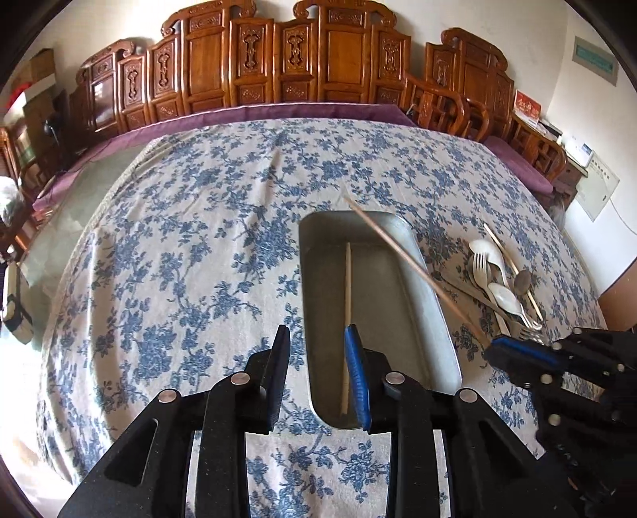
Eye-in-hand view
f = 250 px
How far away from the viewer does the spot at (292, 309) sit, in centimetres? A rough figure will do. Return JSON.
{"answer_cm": 25}
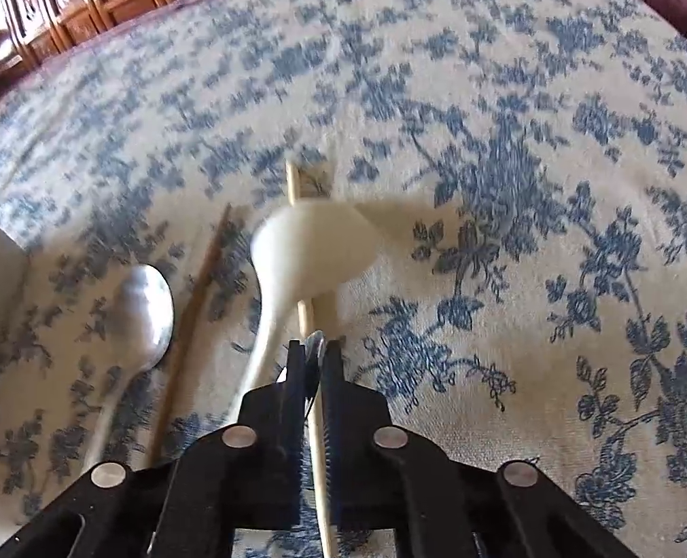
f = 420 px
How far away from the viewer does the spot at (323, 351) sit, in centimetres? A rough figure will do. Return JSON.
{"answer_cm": 12}
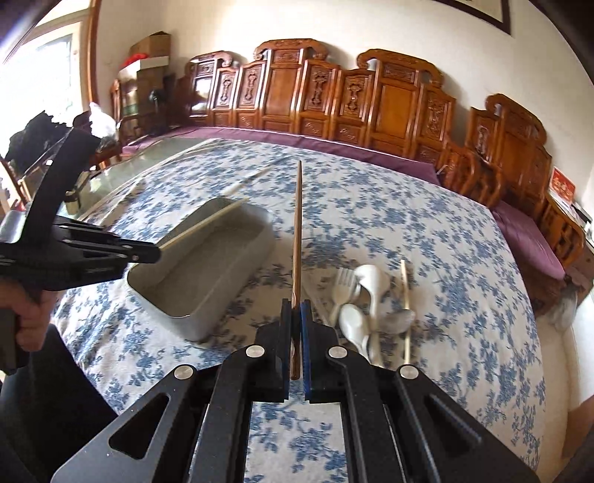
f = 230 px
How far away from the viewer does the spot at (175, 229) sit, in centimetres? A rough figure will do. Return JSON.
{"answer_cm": 29}
